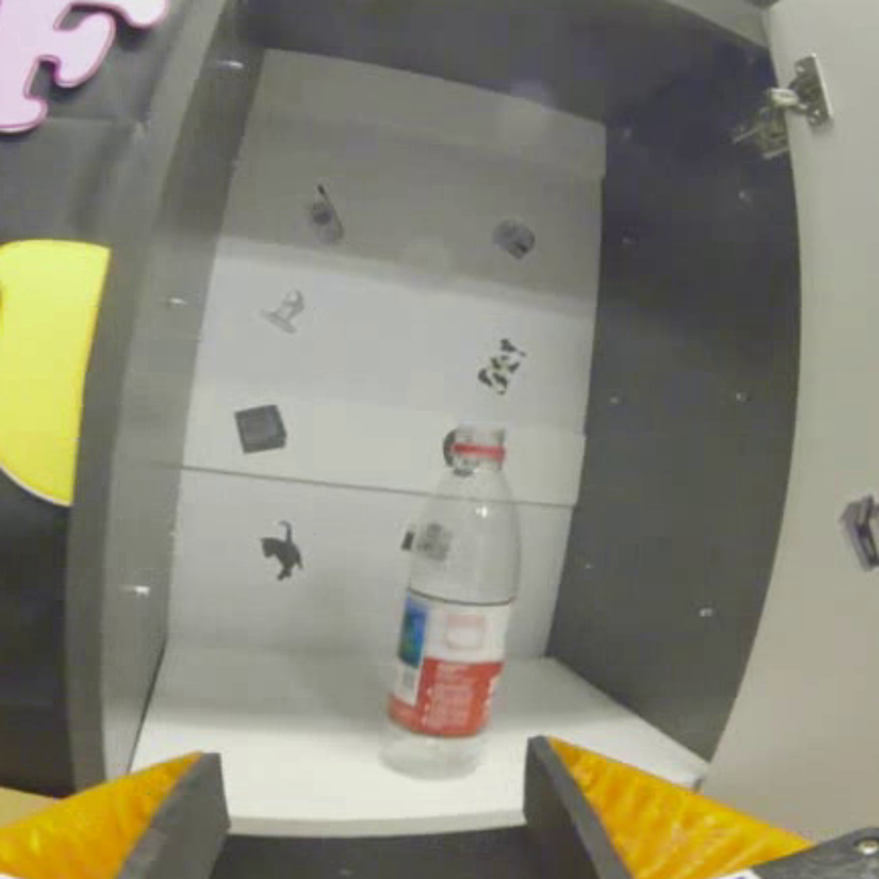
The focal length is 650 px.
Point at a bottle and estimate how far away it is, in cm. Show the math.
Pixel: (464, 570)
Edges: (405, 595), (512, 609)
Size in pixels = sqrt((512 - 405)^2 + (609 - 595)^2) = 108 px
True size ≈ 6.0 cm
Depth = focal length * true size / size in pixels = 650 * 6.0 / 108 = 36.1 cm
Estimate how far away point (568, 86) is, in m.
0.533
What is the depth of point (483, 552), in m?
0.346
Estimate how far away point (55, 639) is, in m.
0.612
